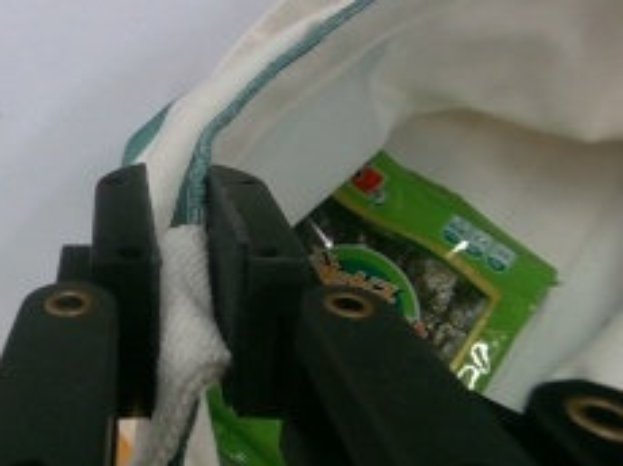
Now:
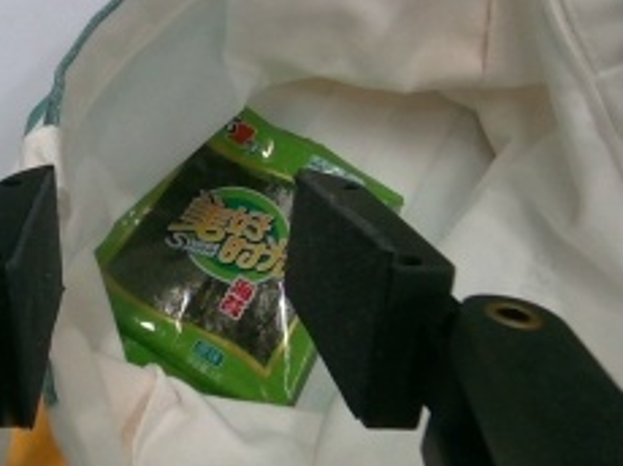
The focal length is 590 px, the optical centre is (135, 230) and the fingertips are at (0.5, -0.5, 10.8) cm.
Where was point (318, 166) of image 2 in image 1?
[458, 230]
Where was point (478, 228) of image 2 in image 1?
out of view
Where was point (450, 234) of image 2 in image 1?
[616, 321]
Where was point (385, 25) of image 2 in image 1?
[581, 55]
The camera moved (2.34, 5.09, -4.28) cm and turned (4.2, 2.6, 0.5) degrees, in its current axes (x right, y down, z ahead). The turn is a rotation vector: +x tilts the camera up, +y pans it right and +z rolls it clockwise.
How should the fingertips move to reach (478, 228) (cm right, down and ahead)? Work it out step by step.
Match in image 1: out of view, so can't triangulate
Depth ≈ 26.2 cm
Right of the camera = (x - centre x) × depth / focal length = (478 - 135) × 26.2 / 590 = 15.2 cm
Down from the camera = (y - centre y) × depth / focal length = (228 - 230) × 26.2 / 590 = -0.1 cm
Offset = (right, down, depth) - fingertips = (15.2, -0.1, 26.2) - (0.5, -0.5, 10.8) = (14.7, 0.4, 15.4) cm
Would closing now pinch that exact spot? no
